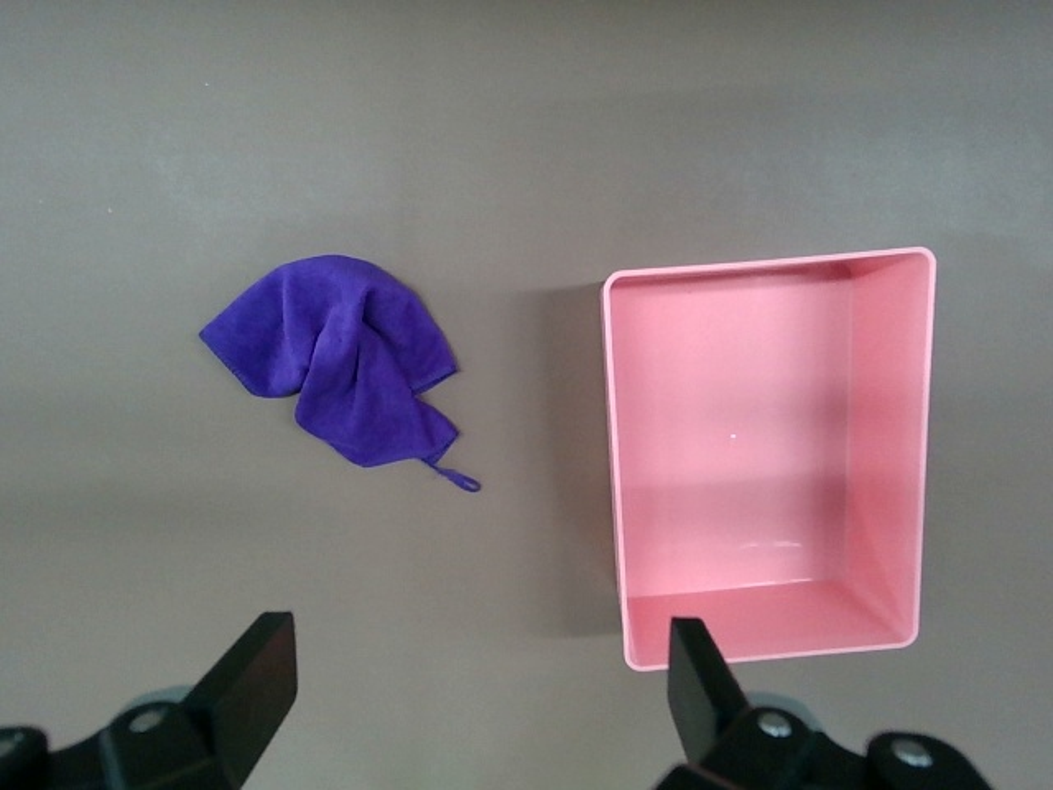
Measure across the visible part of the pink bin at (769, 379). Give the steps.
True span ~ 25.0 cm
Opposite edges: (612, 469), (924, 449)
Span in pixels = sqrt((924 - 612)**2 + (469 - 449)**2) = 313 px
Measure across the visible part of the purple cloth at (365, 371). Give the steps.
True span ~ 15.2 cm
Opposite edges: (320, 438), (417, 297)
Span in pixels = sqrt((417 - 320)**2 + (438 - 297)**2) = 171 px
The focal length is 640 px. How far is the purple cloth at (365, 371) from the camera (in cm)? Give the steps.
Distance = focal length * true span / span in pixels = 640 * 15.2 / 171 = 56.9 cm
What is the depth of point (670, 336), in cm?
56.3
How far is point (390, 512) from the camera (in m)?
0.596
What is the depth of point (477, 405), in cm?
57.7
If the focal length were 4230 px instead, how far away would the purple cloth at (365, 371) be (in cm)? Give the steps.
Distance = focal length * true span / span in pixels = 4230 * 15.2 / 171 = 376.0 cm
